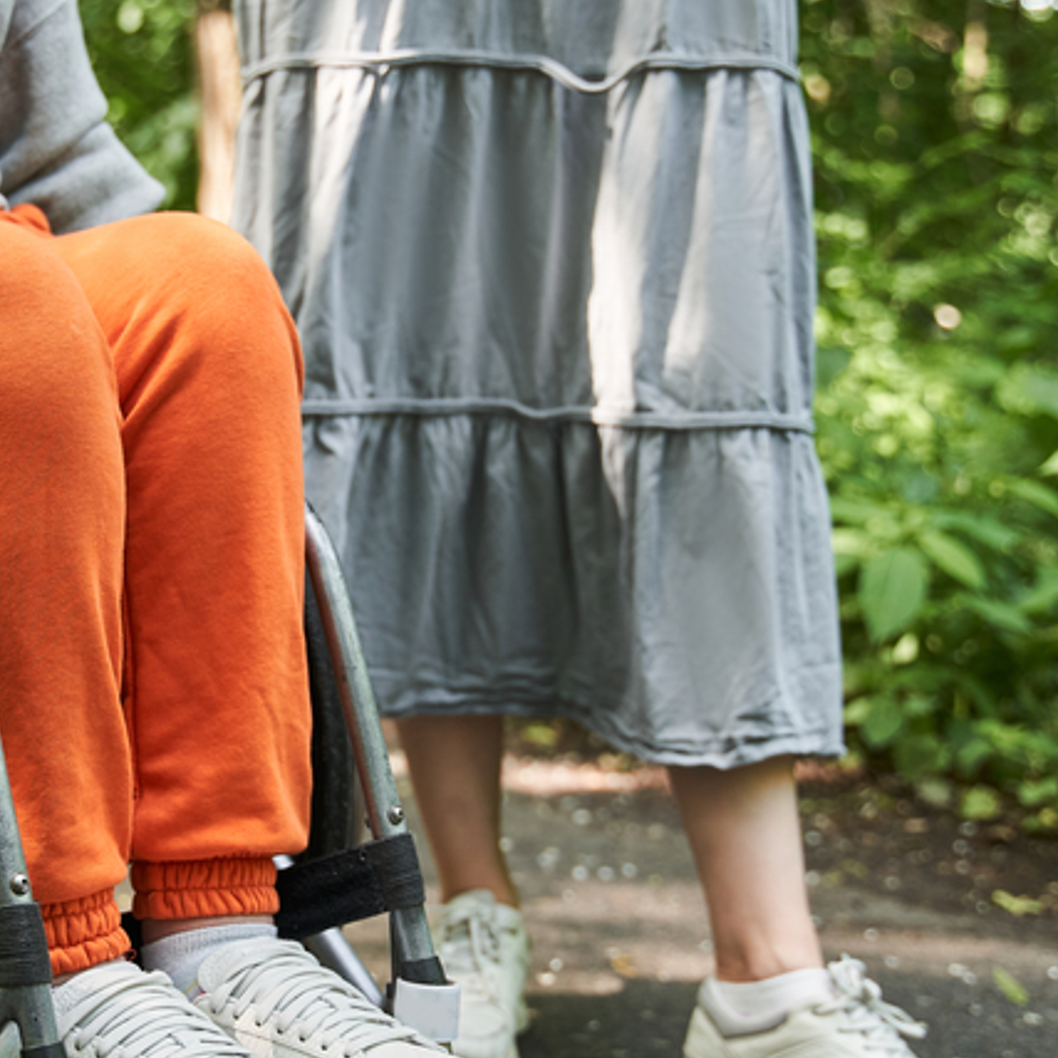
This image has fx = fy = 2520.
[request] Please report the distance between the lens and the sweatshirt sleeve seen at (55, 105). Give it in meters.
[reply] The distance from the camera to the sweatshirt sleeve seen at (55, 105) is 1.79 metres.
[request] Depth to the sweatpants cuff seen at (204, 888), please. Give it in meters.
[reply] The sweatpants cuff seen at (204, 888) appears at a camera distance of 1.43 metres.
